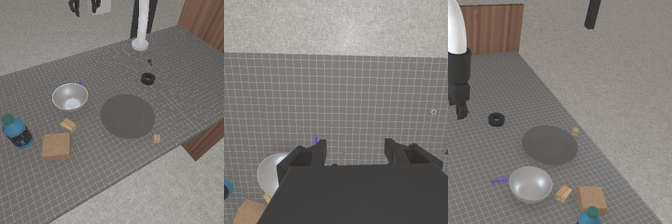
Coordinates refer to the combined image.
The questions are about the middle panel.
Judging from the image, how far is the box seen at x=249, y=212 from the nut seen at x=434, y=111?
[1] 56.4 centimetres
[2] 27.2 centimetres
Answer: 1
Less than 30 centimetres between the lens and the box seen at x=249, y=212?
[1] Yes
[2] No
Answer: 2
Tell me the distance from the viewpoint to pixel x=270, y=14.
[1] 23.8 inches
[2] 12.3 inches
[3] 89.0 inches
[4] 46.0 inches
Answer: 4
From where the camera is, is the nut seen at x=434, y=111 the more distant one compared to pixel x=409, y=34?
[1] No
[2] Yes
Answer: 1
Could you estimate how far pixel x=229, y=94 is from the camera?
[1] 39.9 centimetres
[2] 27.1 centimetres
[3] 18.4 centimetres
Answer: 1
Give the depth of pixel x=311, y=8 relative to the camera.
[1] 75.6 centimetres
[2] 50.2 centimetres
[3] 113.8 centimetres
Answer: 3
